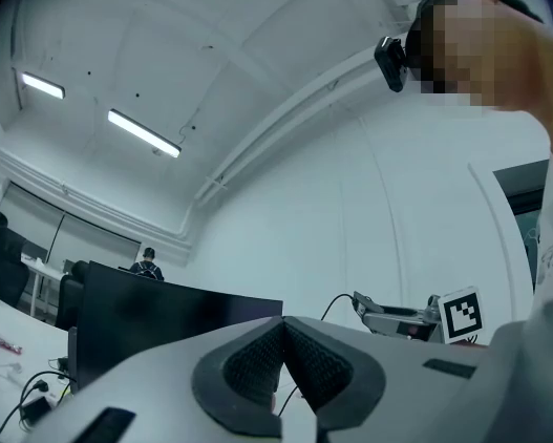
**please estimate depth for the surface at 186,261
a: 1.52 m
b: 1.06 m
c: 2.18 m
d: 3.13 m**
d

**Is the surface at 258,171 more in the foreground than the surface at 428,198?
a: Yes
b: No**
b

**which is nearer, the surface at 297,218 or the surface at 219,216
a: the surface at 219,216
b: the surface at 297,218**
b

